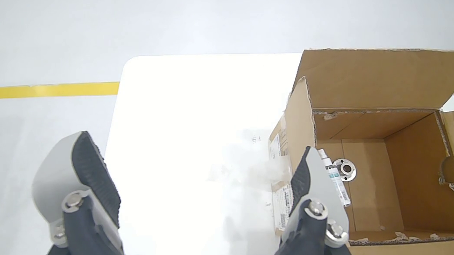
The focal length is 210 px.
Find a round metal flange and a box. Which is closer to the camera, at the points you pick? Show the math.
Round metal flange: pixel (346, 169), depth ≈ 46.7 cm
Box: pixel (367, 106), depth ≈ 37.2 cm
Compare the depths: 37.2 < 46.7
Closer: box
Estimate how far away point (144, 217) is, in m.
0.502
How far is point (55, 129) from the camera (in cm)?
130.5
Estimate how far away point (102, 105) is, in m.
1.334
